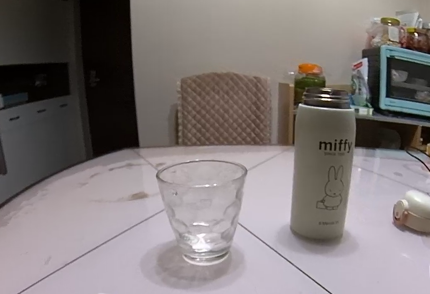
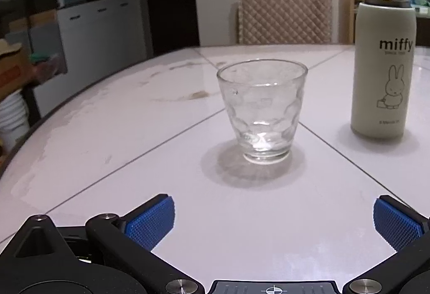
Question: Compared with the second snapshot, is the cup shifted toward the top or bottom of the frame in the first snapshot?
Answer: Bottom.

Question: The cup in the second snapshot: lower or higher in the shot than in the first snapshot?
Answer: Higher.

